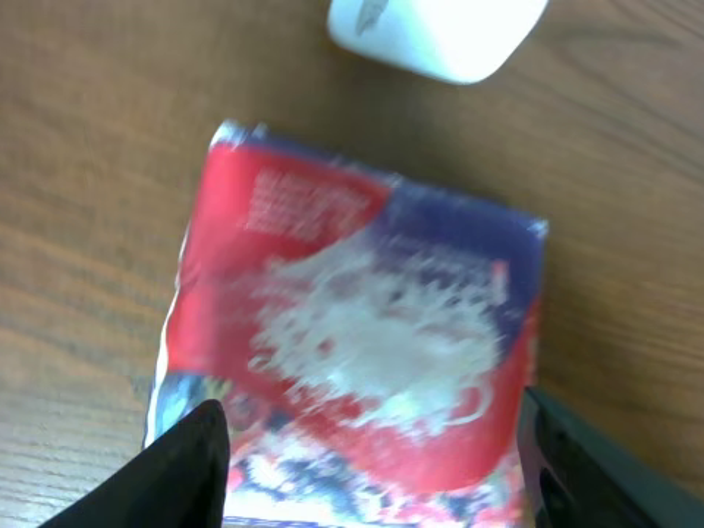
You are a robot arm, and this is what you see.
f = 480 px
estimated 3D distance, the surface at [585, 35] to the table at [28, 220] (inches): 12
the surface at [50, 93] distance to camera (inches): 8
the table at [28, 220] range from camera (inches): 7
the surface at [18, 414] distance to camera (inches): 7
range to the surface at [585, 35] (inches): 11
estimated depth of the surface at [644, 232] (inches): 11
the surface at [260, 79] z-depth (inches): 9
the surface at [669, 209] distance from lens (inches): 11
